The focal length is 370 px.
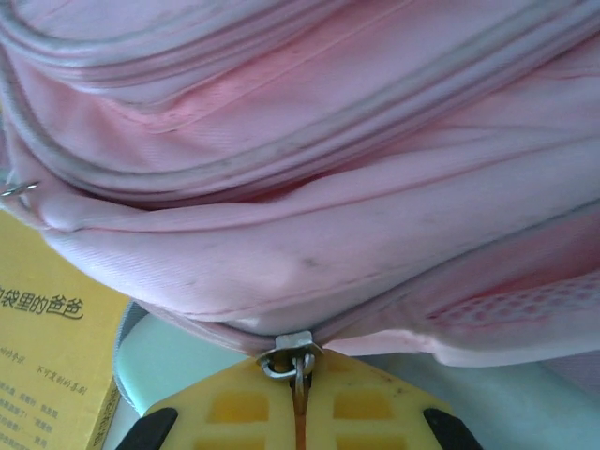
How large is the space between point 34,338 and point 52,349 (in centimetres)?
1.3

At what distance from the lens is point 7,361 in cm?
19.3

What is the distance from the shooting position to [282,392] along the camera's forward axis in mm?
69

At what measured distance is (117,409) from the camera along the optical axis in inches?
7.22

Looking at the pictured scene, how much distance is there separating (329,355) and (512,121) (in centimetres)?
7.4

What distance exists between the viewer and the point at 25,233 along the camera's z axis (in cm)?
20.7

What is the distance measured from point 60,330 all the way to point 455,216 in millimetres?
199

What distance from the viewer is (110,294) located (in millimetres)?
188

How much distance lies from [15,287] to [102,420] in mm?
90

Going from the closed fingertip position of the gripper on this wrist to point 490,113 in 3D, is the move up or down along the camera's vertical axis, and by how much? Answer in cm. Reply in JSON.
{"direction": "up", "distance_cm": 6.5}

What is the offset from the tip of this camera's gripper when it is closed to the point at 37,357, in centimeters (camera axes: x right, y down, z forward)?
(-13.7, 3.2, 9.6)

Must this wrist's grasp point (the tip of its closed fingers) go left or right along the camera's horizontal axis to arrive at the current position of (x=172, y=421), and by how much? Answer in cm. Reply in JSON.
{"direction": "left", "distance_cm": 2.1}

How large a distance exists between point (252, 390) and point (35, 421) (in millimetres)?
179

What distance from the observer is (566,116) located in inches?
3.57

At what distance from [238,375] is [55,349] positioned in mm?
163

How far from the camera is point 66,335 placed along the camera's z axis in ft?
0.618

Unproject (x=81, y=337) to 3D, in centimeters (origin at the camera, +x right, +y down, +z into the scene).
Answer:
(-11.2, 5.5, 18.7)

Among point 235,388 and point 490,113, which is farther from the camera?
point 490,113

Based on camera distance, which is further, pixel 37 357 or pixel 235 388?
pixel 37 357

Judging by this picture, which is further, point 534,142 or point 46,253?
point 46,253

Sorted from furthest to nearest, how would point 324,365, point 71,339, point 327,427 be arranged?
point 71,339
point 324,365
point 327,427

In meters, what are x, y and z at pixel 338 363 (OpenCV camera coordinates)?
(0.009, 0.030, 0.081)

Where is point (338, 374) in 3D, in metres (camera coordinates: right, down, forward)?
(0.008, 0.030, 0.075)

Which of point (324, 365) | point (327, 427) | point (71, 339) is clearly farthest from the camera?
point (71, 339)

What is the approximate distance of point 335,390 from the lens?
7.0 cm

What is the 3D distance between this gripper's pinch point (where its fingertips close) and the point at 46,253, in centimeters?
17.9

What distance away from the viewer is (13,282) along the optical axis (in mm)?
202
